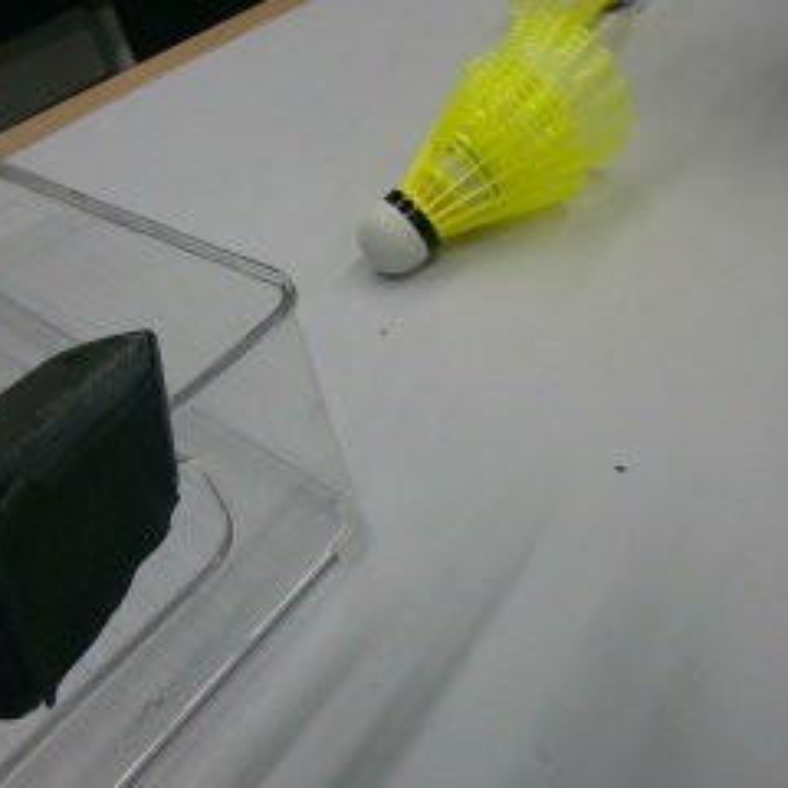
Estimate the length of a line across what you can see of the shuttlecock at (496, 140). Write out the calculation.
Actual size: about 5.6 cm
Endpoints: (448, 106), (572, 193)
Apparent size = sqrt((572 - 448)^2 + (193 - 106)^2) = 151 px
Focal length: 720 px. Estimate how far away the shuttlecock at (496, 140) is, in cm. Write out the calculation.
Depth = focal length * actual size / apparent size = 720 * 5.6 / 151 = 26.7 cm
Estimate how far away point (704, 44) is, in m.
0.391
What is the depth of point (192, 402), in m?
0.121
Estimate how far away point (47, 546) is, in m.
0.068
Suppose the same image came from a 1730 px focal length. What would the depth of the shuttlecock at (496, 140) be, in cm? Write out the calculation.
Depth = focal length * actual size / apparent size = 1730 * 5.6 / 151 = 64.2 cm
